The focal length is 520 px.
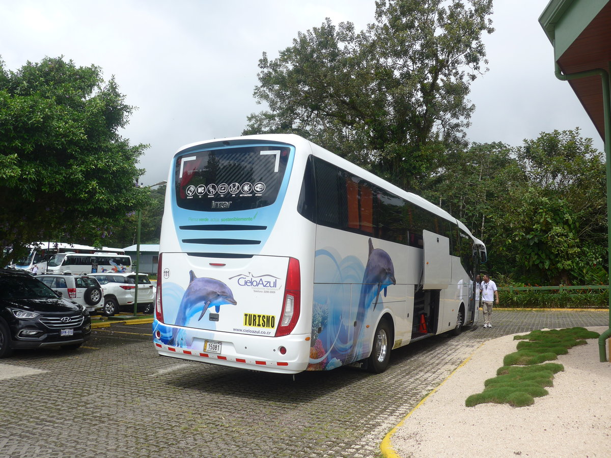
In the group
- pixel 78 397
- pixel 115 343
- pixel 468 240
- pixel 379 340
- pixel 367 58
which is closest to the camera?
pixel 78 397

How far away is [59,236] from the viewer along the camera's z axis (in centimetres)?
1731

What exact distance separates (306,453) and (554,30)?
7.51 metres

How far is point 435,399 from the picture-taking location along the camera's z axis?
6.93 meters

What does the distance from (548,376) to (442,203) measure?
29.3 meters

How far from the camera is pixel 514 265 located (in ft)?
113

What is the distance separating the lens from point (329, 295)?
7688 millimetres

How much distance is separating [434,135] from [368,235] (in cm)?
2016

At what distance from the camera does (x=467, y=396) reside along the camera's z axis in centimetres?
687

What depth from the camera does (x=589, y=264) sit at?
26.8 metres

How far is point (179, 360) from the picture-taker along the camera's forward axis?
1081 cm

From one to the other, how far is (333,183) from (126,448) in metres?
4.59

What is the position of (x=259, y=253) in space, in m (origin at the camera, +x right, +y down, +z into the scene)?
(-0.63, 0.34, 7.26)

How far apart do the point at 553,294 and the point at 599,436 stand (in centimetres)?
2235

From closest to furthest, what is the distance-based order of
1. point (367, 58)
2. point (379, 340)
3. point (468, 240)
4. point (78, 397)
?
point (78, 397) → point (379, 340) → point (468, 240) → point (367, 58)

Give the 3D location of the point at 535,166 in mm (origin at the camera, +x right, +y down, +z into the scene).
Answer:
(14573, -3954, 33062)

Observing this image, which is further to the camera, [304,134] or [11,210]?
[304,134]

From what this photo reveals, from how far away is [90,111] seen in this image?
1226cm

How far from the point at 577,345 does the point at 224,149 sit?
7.00m

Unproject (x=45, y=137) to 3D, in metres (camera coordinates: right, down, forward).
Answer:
(-5.57, -1.95, 11.16)

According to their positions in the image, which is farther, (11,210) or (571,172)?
(571,172)

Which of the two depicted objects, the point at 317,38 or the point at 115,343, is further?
the point at 317,38

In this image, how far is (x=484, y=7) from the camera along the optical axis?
82.0 feet
